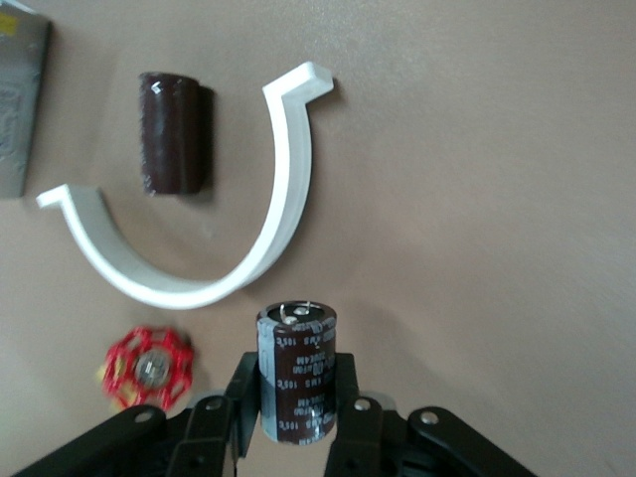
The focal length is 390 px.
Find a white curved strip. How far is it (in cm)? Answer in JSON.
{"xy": [305, 83], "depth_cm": 16.9}
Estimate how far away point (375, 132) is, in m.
0.18
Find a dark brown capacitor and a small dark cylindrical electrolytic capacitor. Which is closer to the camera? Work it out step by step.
Dark brown capacitor: at (173, 168), depth ≈ 20.1 cm
Small dark cylindrical electrolytic capacitor: at (296, 330), depth ≈ 13.6 cm
Comparison: 13.6 < 20.1
Closer to the camera: small dark cylindrical electrolytic capacitor
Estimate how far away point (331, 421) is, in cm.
14.9
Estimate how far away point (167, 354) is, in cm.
23.1
